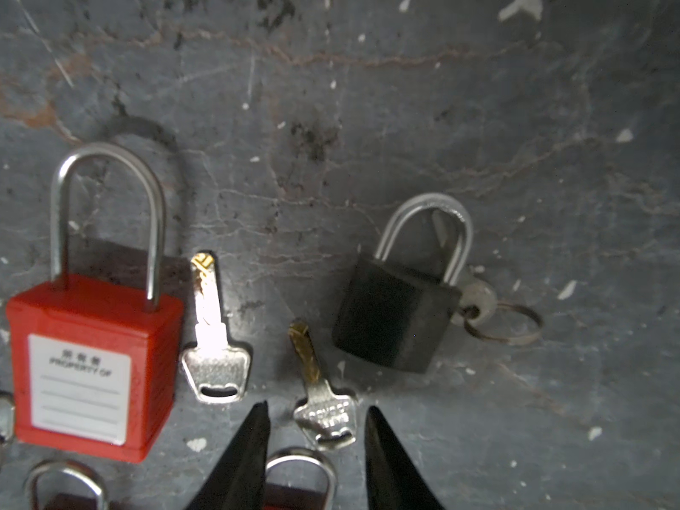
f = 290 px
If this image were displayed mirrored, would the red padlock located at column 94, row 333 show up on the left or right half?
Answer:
Right
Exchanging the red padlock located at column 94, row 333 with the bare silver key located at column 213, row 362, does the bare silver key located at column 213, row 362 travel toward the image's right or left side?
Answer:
Left
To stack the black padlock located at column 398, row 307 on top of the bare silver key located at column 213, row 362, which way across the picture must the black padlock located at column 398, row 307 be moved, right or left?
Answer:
Left
